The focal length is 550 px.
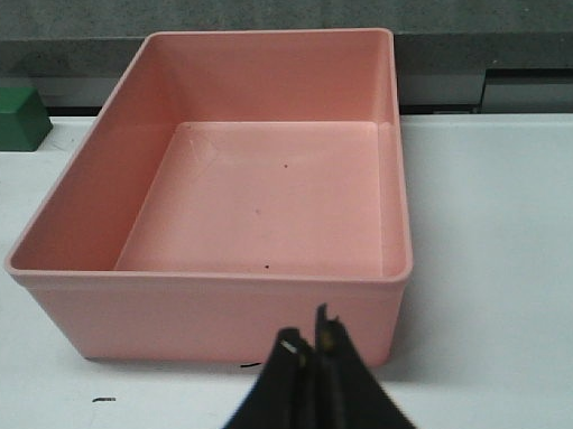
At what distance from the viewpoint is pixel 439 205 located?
484 millimetres

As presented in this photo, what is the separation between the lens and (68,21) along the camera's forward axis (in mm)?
585

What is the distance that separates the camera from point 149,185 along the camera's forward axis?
0.520 m

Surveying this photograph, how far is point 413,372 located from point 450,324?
5.0 cm

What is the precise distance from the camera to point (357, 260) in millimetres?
440

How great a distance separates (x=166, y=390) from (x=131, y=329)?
50 millimetres

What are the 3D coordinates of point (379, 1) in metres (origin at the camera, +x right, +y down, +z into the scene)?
(0.098, -0.224, 0.583)

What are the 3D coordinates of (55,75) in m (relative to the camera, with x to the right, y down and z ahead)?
(-0.251, -0.151, 0.615)

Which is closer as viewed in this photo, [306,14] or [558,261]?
[558,261]

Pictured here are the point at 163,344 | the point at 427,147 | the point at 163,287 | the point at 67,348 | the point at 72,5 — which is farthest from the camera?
the point at 72,5

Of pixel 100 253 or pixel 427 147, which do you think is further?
pixel 427 147

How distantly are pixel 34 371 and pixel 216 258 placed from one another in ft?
0.499

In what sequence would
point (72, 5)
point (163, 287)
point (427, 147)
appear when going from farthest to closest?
point (72, 5) > point (427, 147) > point (163, 287)

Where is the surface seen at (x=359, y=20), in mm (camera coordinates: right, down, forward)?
(73, -195, 557)

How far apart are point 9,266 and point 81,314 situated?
0.051 meters

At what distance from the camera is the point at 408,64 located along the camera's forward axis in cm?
55.6

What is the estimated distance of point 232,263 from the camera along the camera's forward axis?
1.468 ft

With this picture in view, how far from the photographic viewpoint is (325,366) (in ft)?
0.307

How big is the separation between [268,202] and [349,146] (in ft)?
0.362

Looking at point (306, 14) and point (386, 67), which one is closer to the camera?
point (386, 67)

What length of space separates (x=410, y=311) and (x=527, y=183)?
18.6 centimetres

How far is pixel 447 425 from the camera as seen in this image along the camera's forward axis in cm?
34.2

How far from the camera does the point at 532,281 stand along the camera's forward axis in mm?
417
